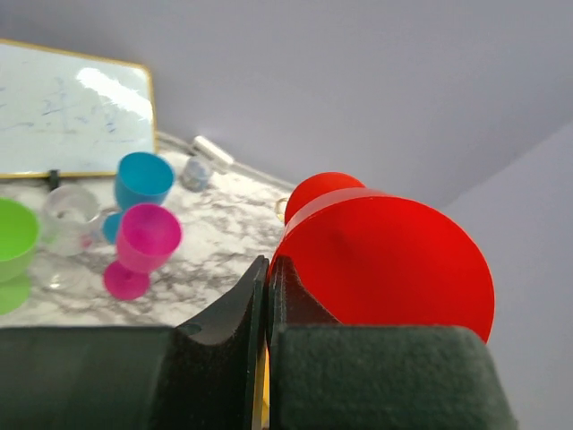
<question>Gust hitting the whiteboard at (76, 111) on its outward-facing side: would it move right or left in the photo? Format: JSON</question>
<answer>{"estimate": "right"}</answer>
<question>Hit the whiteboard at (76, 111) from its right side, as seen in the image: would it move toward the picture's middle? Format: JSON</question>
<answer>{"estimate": "no"}</answer>
